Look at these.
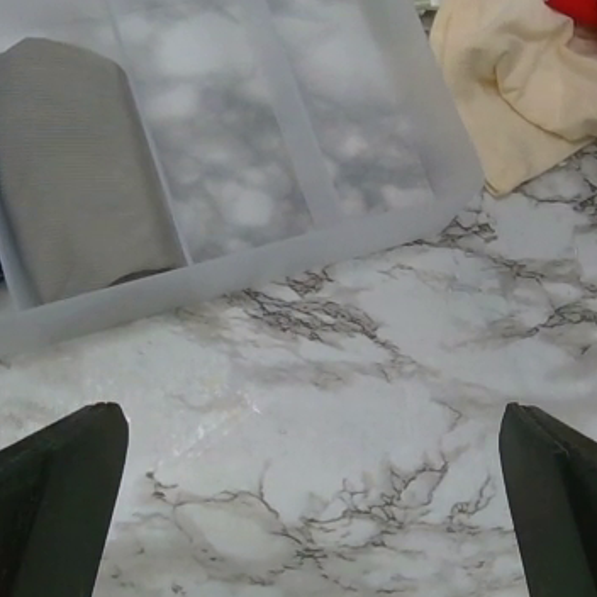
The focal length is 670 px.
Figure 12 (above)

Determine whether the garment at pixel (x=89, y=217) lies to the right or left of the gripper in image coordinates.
left

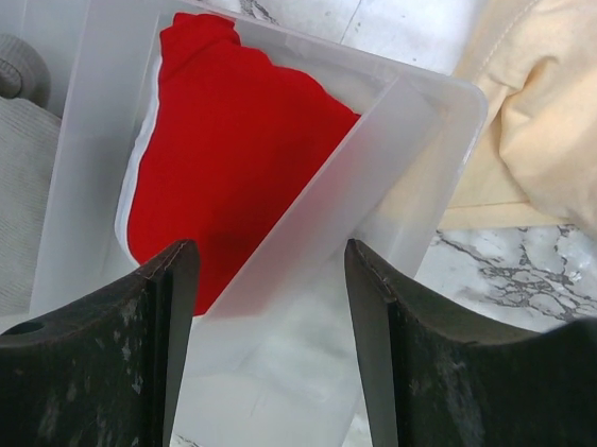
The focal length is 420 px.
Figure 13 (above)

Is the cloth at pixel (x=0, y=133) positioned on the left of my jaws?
yep

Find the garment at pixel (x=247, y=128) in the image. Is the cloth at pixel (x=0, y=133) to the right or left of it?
left

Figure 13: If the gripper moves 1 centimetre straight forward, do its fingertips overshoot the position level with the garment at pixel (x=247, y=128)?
nope

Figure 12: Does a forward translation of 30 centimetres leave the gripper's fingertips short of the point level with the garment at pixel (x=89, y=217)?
nope

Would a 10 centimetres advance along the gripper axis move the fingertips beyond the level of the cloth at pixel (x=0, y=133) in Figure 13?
yep

